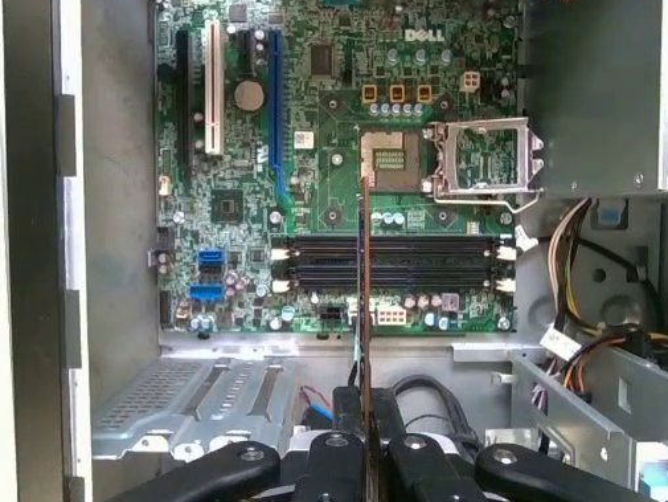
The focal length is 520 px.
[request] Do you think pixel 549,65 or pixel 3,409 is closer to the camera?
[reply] pixel 549,65
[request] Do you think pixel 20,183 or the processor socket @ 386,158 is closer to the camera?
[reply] pixel 20,183
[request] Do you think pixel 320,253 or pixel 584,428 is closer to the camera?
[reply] pixel 584,428
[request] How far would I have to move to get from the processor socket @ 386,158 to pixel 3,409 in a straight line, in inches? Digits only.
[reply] 12.8
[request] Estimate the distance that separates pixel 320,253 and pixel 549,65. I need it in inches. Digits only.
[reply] 7.3
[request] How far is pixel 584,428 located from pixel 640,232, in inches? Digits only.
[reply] 6.9
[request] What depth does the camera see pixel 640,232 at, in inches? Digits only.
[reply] 14.5
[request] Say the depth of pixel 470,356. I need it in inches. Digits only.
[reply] 14.5
